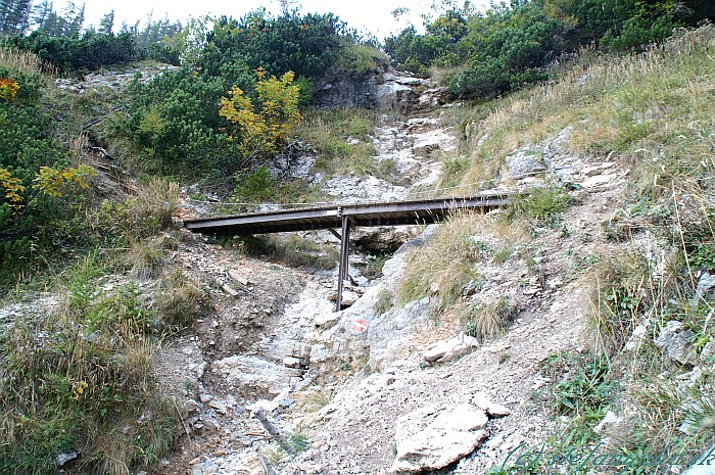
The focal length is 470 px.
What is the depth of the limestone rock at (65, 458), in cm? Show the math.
Edges: (55, 464), (77, 452)
Actual span ≈ 25.4 cm
Span in pixels = √((77 - 55)² + (464 - 452)²) = 25 px
Depth = focal length × actual span / span in pixels = 470 × 25.4 / 25 = 477.5 cm
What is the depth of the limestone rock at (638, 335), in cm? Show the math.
Edges: (647, 322), (628, 352)
Actual span ≈ 23.1 cm
Span in pixels = √((647 - 628)² + (352 - 322)²) = 36 px
Depth = focal length × actual span / span in pixels = 470 × 23.1 / 36 = 301.6 cm
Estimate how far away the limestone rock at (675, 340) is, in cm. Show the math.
Edges: (674, 320), (674, 361)
Actual span ≈ 24.9 cm
Span in pixels = 361 - 320 = 41 px
Depth = focal length × actual span / span in pixels = 470 × 24.9 / 41 = 285.4 cm
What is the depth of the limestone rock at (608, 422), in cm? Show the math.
Edges: (614, 412), (596, 433)
Actual span ≈ 15.6 cm
Span in pixels = √((614 - 596)² + (433 - 412)²) = 28 px
Depth = focal length × actual span / span in pixels = 470 × 15.6 / 28 = 261.9 cm
